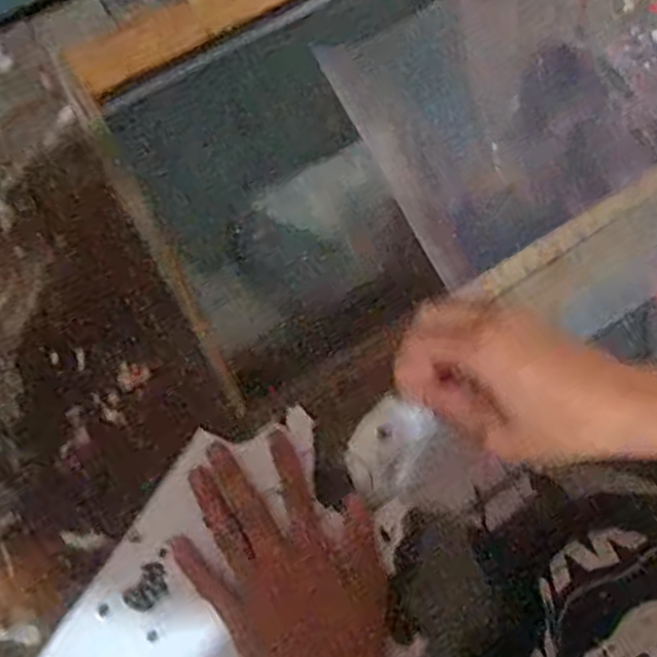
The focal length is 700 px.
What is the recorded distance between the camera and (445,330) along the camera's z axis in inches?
14.74

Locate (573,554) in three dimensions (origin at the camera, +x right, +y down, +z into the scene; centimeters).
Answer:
(13.3, 11.9, 37.3)

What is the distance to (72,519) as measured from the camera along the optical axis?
1.822 feet

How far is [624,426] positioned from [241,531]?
27.7cm

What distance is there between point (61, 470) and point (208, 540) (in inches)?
4.75

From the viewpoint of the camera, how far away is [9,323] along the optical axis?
1.935 feet

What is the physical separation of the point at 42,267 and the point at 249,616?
30.1 cm

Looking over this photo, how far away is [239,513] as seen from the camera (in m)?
0.52

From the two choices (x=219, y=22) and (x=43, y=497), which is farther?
(x=219, y=22)

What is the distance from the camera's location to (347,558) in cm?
50.2

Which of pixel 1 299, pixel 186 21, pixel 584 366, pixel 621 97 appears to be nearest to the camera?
pixel 584 366

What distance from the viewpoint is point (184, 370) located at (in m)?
0.56

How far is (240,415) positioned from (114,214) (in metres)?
0.20

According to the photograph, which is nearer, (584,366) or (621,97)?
(584,366)

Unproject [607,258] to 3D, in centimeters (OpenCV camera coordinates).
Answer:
(22.1, -5.4, 51.9)

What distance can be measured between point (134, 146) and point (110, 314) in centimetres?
14.2

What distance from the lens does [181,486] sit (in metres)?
0.53

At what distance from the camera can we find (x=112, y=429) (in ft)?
1.83

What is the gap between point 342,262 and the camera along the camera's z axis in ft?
1.83

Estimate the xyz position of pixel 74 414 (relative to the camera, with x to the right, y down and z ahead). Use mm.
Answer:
(-172, 56, 567)

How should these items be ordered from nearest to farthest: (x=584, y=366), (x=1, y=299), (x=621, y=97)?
(x=584, y=366) < (x=621, y=97) < (x=1, y=299)

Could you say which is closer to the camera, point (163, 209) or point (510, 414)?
point (510, 414)

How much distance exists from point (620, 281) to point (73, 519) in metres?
0.43
